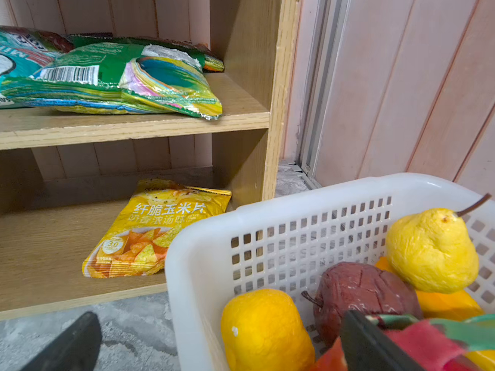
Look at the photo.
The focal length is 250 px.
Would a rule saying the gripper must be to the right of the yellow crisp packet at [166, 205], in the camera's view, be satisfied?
yes
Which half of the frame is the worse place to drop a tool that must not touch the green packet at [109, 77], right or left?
left
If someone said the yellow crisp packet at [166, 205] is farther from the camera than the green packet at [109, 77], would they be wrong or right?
right
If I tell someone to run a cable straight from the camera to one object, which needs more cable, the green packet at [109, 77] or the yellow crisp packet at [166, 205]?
the yellow crisp packet
